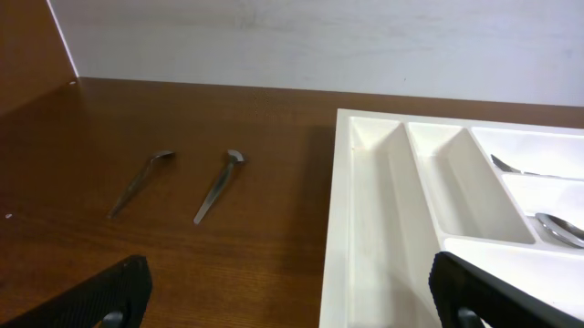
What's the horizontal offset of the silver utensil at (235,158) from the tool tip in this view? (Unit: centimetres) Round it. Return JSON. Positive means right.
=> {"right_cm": -8}
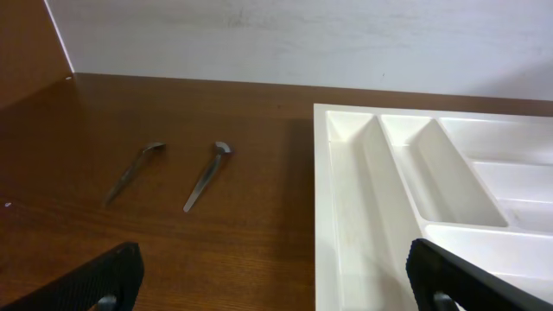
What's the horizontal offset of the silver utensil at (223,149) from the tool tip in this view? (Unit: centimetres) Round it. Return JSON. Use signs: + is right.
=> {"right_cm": -8}
